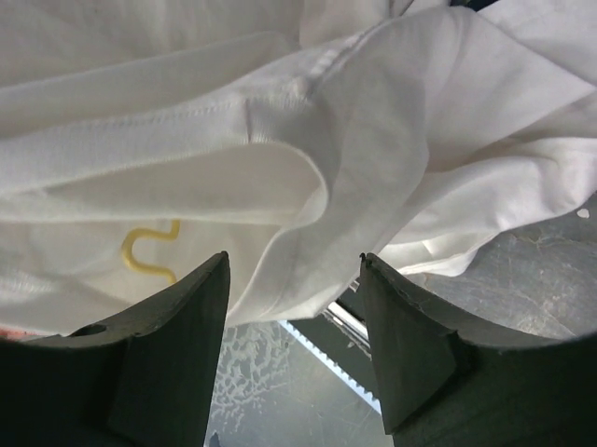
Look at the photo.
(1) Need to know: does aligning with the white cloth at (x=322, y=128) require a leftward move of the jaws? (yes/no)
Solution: No
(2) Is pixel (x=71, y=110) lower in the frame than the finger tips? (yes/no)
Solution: No.
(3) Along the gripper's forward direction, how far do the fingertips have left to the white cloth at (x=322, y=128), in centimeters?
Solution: 2.8 cm forward.
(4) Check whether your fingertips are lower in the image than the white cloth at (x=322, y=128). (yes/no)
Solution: Yes.
